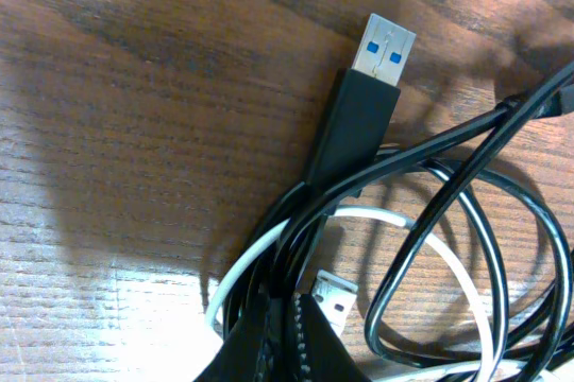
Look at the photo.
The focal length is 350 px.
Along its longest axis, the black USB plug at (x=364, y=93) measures 4.0 cm.
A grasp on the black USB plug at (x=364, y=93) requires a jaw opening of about 1.6 cm.
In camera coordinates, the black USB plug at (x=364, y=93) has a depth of 8.2 cm.
